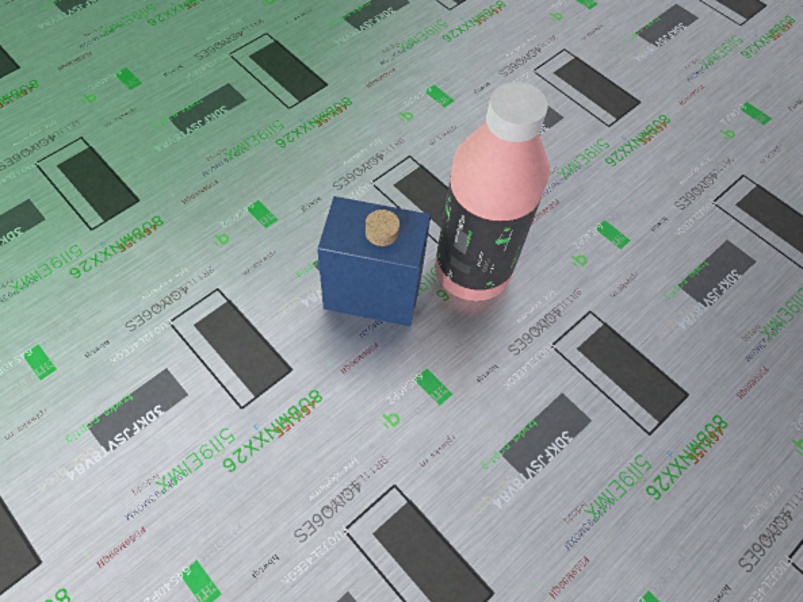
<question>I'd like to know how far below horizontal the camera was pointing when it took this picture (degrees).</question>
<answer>60</answer>
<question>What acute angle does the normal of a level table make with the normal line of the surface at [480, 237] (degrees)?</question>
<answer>90</answer>
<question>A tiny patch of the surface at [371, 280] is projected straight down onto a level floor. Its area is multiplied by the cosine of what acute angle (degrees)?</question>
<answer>90</answer>
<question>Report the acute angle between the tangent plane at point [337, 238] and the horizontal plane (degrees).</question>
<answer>0</answer>
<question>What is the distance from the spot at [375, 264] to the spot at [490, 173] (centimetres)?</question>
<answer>9</answer>
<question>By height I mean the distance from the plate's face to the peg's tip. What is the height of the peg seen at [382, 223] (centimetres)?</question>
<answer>1</answer>
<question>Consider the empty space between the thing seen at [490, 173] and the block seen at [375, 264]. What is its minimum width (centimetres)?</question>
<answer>1</answer>
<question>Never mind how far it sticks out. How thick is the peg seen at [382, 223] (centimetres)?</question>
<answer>2</answer>
